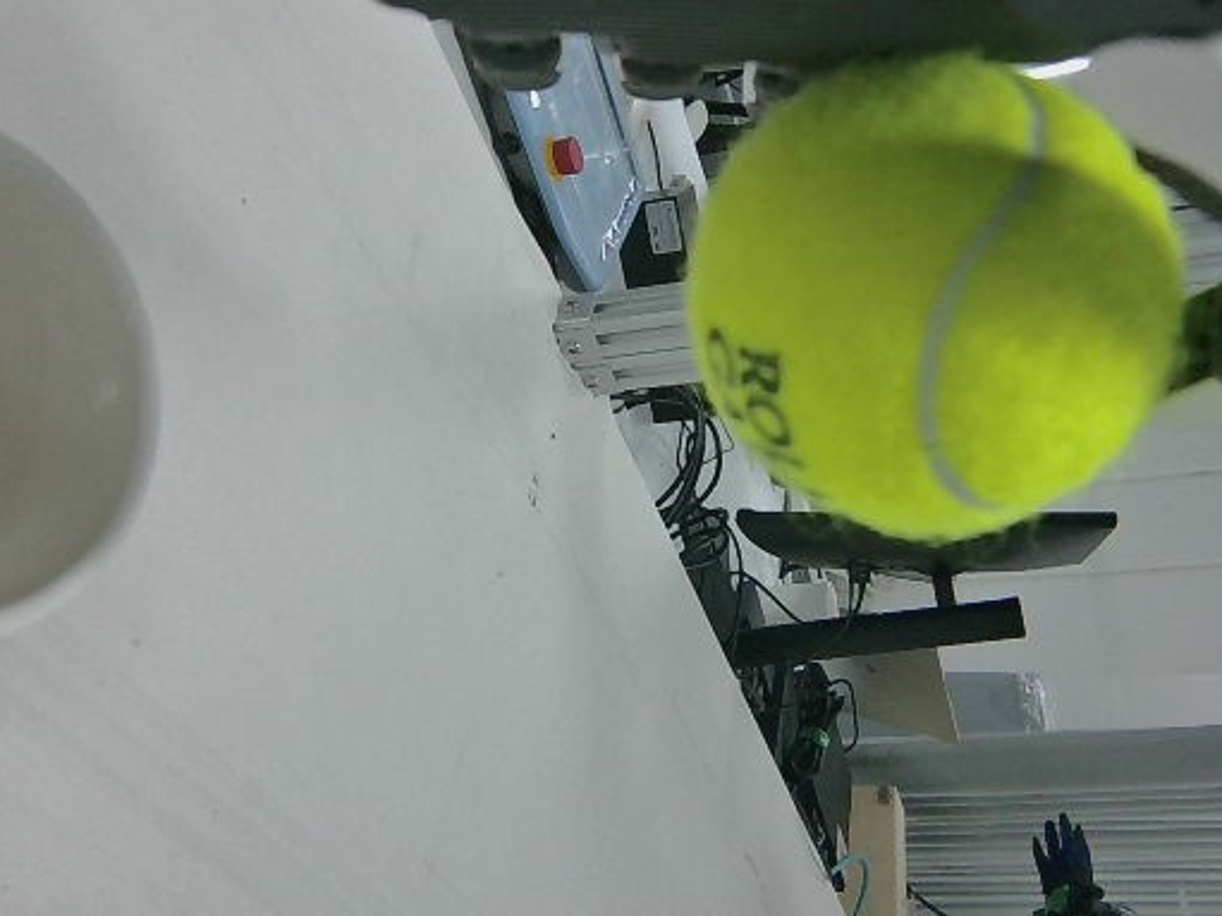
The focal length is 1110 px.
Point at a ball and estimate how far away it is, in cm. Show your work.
Pixel: (936, 295)
Endpoints: (780, 109), (1089, 480)
Apparent size = sqrt((1089 - 780)^2 + (480 - 109)^2) = 483 px
True size ≈ 6.6 cm
Depth = focal length * true size / apparent size = 1110 * 6.6 / 483 = 15.2 cm
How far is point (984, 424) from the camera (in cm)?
14.4
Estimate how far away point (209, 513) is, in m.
0.354
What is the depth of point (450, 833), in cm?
47.3
